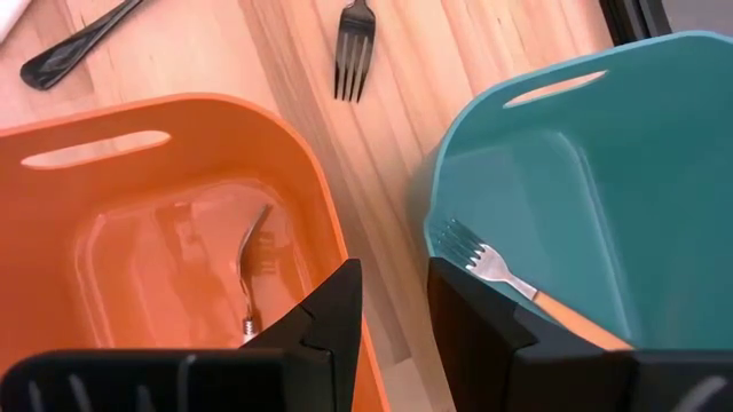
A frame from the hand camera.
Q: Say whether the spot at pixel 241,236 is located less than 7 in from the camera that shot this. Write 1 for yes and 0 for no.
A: 0
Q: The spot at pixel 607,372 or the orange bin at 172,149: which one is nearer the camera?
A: the spot at pixel 607,372
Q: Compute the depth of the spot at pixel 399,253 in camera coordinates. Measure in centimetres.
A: I'd say 27.6 cm.
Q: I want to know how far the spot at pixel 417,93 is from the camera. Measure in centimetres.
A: The depth is 28.1 cm.
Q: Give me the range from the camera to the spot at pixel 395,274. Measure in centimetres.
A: The depth is 27.5 cm.
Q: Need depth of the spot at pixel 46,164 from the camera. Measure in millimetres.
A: Depth: 178 mm.
